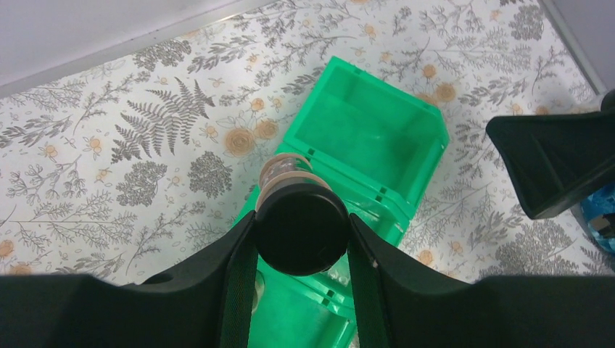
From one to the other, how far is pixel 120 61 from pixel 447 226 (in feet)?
1.662

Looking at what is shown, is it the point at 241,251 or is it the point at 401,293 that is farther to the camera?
the point at 241,251

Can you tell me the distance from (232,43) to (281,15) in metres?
0.083

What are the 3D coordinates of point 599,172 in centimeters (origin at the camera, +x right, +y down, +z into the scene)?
(14.2, -0.2, 15.1)

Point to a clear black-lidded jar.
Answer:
[301,228]

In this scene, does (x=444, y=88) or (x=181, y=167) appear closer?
(x=181, y=167)

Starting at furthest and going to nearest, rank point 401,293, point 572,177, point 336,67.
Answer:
point 336,67 > point 572,177 > point 401,293

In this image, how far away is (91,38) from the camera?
1.378 feet

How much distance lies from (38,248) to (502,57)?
68.8 centimetres

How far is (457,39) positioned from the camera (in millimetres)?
461

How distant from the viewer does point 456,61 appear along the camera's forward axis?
45.5cm

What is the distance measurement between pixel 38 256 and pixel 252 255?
16.66 inches

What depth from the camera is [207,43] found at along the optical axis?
1.460ft

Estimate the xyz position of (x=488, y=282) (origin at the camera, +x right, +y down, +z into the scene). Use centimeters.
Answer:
(2.3, 1.3, 3.9)

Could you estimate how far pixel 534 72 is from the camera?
0.456m

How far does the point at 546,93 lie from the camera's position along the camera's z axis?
45.2 cm

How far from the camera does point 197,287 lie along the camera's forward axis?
0.064 metres

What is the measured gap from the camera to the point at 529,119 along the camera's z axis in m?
0.191
